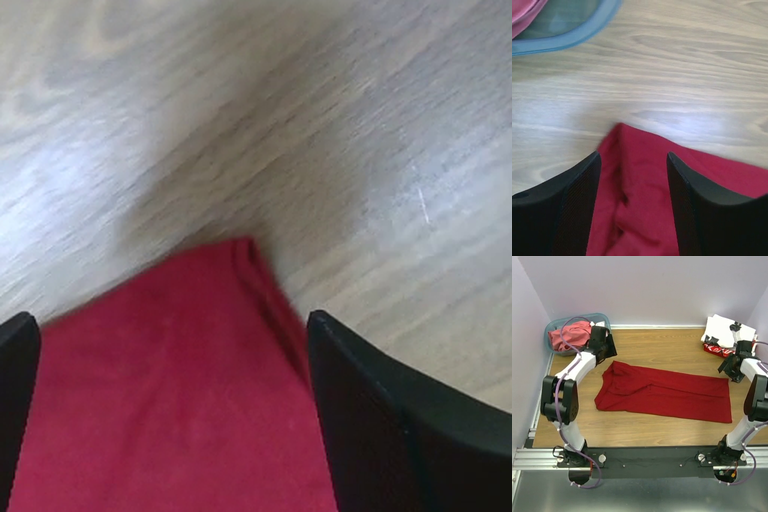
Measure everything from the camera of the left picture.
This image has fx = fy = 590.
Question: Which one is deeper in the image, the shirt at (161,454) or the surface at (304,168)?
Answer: the shirt at (161,454)

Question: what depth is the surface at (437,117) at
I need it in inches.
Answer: 6.4 inches

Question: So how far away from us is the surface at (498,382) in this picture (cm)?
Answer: 19.2 centimetres

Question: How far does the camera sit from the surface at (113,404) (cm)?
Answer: 19.6 centimetres

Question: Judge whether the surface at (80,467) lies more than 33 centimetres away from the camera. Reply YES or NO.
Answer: NO

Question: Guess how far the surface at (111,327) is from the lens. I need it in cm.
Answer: 18.6 centimetres

